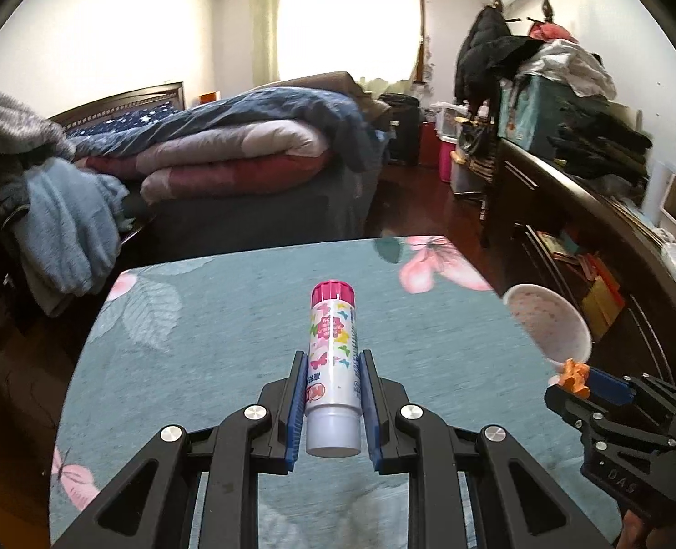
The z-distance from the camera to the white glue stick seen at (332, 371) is 0.100 m.
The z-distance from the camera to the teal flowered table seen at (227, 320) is 0.298 m.
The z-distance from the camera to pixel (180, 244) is 0.716 m.
